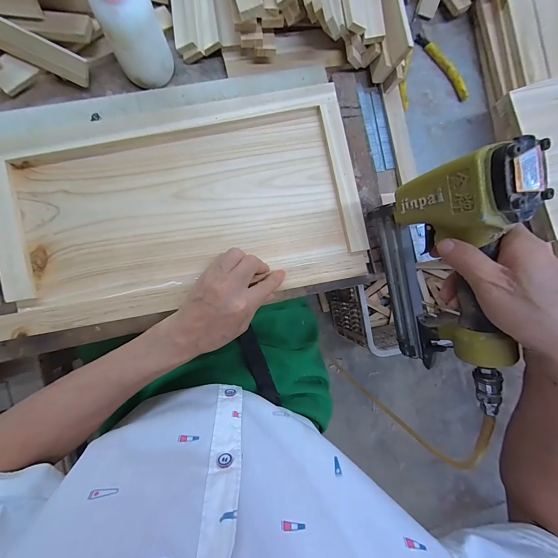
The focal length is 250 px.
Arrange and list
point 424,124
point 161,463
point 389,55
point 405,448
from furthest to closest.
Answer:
1. point 405,448
2. point 424,124
3. point 389,55
4. point 161,463

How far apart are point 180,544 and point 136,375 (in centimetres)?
14.4

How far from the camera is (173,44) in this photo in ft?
1.05

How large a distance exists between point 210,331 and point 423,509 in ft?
4.49

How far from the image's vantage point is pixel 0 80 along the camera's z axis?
28.3cm

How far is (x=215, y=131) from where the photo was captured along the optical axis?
0.32m

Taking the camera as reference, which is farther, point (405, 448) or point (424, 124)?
point (405, 448)

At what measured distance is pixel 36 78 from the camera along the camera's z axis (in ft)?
0.98

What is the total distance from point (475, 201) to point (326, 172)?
19.5cm

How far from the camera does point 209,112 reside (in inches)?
12.47

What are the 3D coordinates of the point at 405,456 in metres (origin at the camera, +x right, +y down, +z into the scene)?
(0.524, 0.735, 1.040)

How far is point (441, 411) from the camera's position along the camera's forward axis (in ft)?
3.53

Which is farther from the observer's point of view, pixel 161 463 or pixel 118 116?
pixel 118 116

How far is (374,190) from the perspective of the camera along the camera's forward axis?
347 millimetres

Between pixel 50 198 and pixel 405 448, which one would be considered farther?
pixel 405 448

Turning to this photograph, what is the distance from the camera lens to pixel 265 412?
25.6 cm

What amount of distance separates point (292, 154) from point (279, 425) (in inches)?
12.91

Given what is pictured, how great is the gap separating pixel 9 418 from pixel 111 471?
0.13 m

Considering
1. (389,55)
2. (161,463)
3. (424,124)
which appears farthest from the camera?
(424,124)

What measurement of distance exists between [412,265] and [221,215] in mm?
247

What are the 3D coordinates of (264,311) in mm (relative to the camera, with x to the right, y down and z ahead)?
(-22, 50, 387)

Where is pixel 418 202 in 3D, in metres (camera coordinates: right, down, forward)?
(0.133, -0.073, 0.240)

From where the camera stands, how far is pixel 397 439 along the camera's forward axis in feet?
3.42
